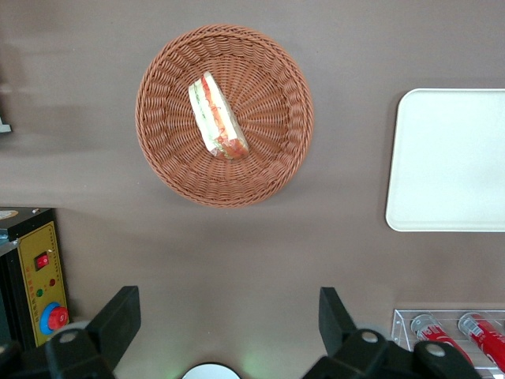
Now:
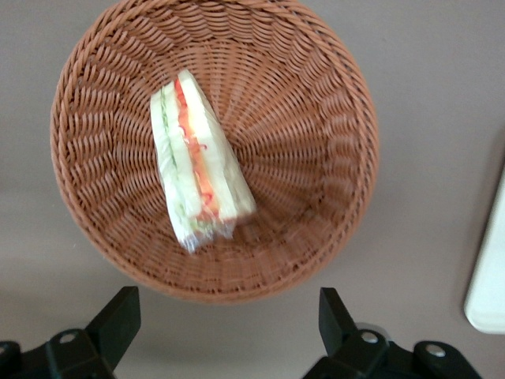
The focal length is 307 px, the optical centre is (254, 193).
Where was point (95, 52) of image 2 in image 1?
[161, 64]
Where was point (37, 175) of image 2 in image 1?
[118, 138]
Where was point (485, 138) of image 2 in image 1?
[382, 106]
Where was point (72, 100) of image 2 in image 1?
[148, 90]
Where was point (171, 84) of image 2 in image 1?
[199, 79]
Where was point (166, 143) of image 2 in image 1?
[199, 108]
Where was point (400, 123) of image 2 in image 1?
[331, 98]
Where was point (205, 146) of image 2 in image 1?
[220, 107]
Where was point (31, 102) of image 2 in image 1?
[118, 94]
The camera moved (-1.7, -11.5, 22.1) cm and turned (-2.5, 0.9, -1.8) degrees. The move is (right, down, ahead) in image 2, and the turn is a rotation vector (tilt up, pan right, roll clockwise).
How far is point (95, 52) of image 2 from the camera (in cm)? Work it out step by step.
Match in image 1: (161, 64)
Lens distortion: small
Without the rotation = (161, 64) rotated by (2.5, -0.9, 1.8) degrees = (158, 44)
Parallax in x = 158 − 95 = 63 px
Pixels from centre = 158 − 254 = -96 px
Depth = (focal length × move right − pixels from centre × move ahead) ÷ parallax = (307 × (-1.7) − (-96) × 22.1) ÷ 63 = (-521.9 − (-2121.6)) ÷ 63 = 1599.7 ÷ 63 = 25.4 cm
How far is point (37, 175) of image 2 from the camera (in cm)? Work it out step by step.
Match in image 1: (118, 138)
Lens distortion: small
Without the rotation = (118, 138) rotated by (2.5, -0.9, 1.8) degrees = (113, 119)
Parallax in x = 113 − 37 = 76 px
Pixels from centre = 113 − 254 = -141 px
Depth = (focal length × move right − pixels from centre × move ahead) ÷ parallax = (307 × (-1.7) − (-141) × 22.1) ÷ 76 = (-521.9 − (-3116.1)) ÷ 76 = 2594.2 ÷ 76 = 34.1 cm
